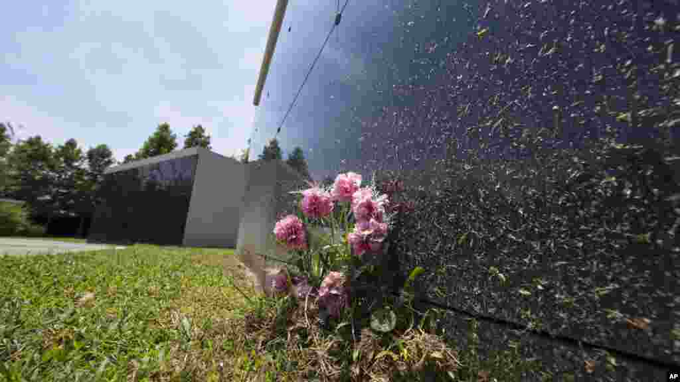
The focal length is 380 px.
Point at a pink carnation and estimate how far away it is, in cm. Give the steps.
Position in the image: (333, 294)
Endpoints: (333, 272), (333, 316)
Size in the image = 316 - 272 = 44 px
Actual size ~ 7.0 cm
Depth = focal length * actual size / size in the image = 380 * 7.0 / 44 = 60.5 cm
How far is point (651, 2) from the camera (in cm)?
50.1
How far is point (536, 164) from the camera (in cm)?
52.8
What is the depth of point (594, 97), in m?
0.51
